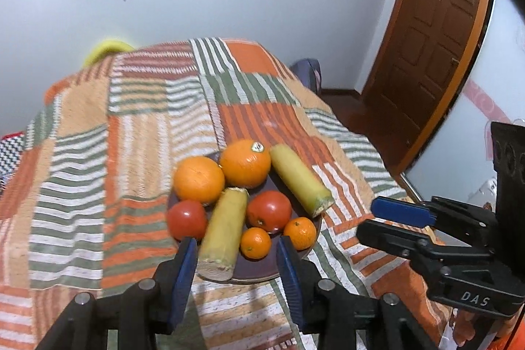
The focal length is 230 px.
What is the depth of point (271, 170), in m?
0.328
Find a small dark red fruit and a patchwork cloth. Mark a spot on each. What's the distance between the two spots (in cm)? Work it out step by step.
Small dark red fruit: pixel (187, 217), depth: about 22.9 cm
Patchwork cloth: pixel (75, 219), depth: about 25.1 cm
Gap across the image: about 17.4 cm
Depth gap = 25.1 - 22.9 = 2.2 cm
Distance = sqrt(gap across the image^2 + depth gap^2) = sqrt(17.4^2 + 2.2^2) = 17.5 cm
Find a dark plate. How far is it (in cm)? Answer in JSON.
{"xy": [248, 271], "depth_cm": 22.8}
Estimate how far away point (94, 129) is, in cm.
34.4
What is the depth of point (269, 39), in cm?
123.1
